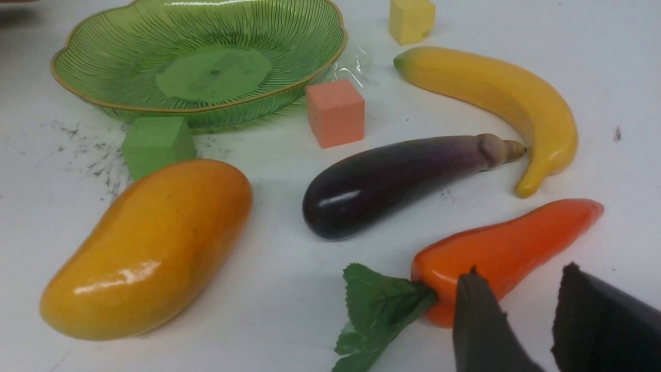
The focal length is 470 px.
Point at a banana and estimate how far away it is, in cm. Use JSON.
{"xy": [462, 75], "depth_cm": 37.6}
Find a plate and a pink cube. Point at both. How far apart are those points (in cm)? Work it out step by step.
Plate: pixel (212, 61), depth ~ 46.0 cm
Pink cube: pixel (336, 102), depth ~ 33.4 cm
Gap across the image ~ 13.8 cm
Depth gap = 46.0 - 33.4 = 12.6 cm
Straight-line distance = sqrt(gap across the image**2 + depth gap**2) = sqrt(13.8**2 + 12.6**2) = 18.7 cm
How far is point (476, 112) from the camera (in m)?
0.384
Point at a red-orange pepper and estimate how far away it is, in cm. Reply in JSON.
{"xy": [508, 247], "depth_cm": 23.9}
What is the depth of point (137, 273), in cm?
21.5
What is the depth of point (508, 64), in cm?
37.3
